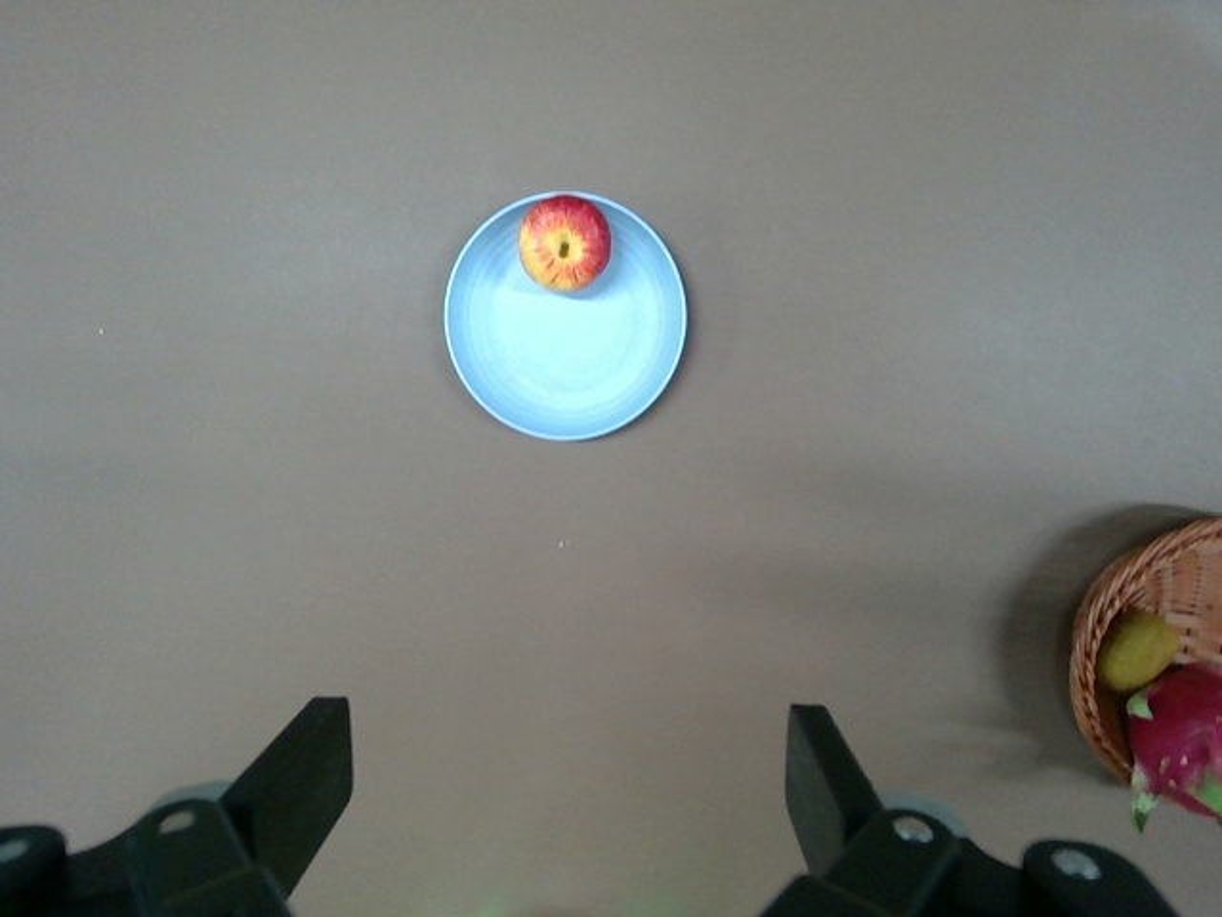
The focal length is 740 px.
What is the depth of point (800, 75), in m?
0.587
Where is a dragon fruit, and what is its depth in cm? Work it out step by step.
Location: (1177, 711)
Opposite edges: (1174, 669), (1174, 801)
Size in pixels = 801 - 669 = 132 px
Real size ≈ 9.7 cm
Depth = focal length × real size / size in pixels = 740 × 9.7 / 132 = 54.4 cm
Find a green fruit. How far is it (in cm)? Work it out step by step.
Location: (1138, 648)
Opposite edges: (1103, 682), (1164, 621)
Size in pixels = √((1164 - 1103)² + (682 - 621)²) = 86 px
Real size ≈ 6.5 cm
Depth = focal length × real size / size in pixels = 740 × 6.5 / 86 = 55.9 cm
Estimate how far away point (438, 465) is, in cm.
65.3
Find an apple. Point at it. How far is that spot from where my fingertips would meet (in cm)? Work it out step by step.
Where the fingertips would meet: pixel (570, 746), depth ≈ 16.4 cm
Apple: pixel (566, 230), depth ≈ 55.9 cm
Forward = object depth - fingertip depth = 55.9 - 16.4 = 39.5 cm
Right of the fingertips ≈ -2.8 cm
Down from the fingertips ≈ -24.1 cm
Distance = √(forward² + right² + down²) = √(39.5² + (-2.8)² + (-24.1)²) = 46.4 cm
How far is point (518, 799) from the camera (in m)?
0.695
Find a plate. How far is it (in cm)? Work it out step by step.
Location: (562, 363)
Opposite edges: (445, 316), (686, 316)
Size in pixels = 686 - 445 = 241 px
Real size ≈ 19.9 cm
Depth = focal length × real size / size in pixels = 740 × 19.9 / 241 = 61.1 cm
